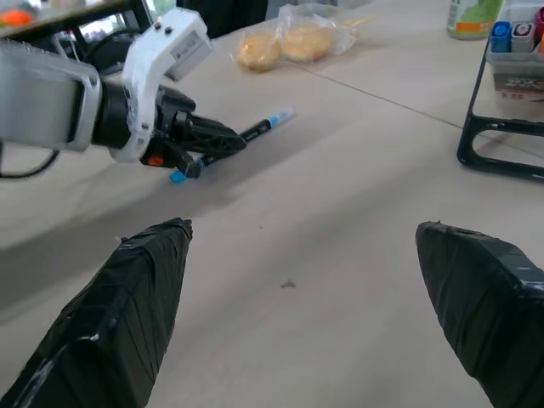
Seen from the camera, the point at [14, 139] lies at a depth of 21.1 centimeters.
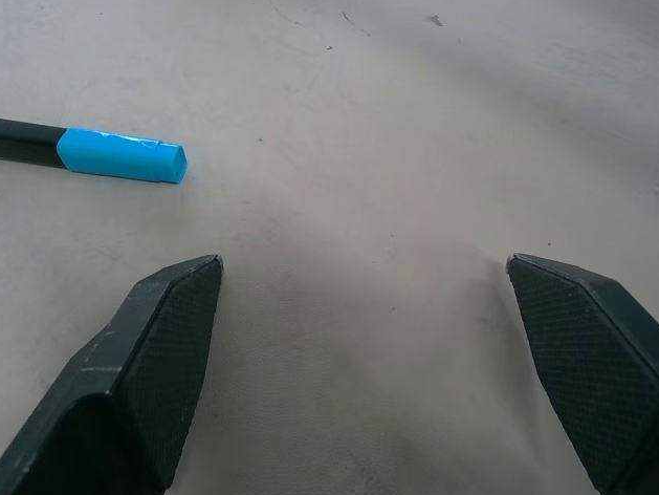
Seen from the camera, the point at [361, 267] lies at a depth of 10.7 centimeters.
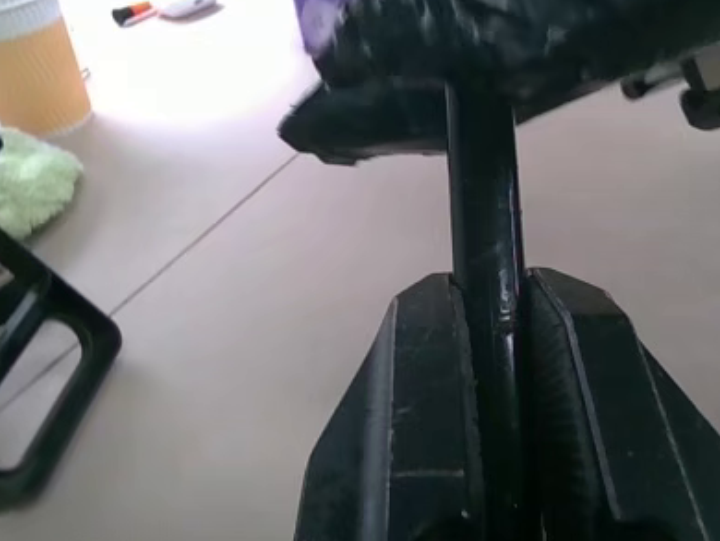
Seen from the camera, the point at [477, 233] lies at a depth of 9.3 centimeters.
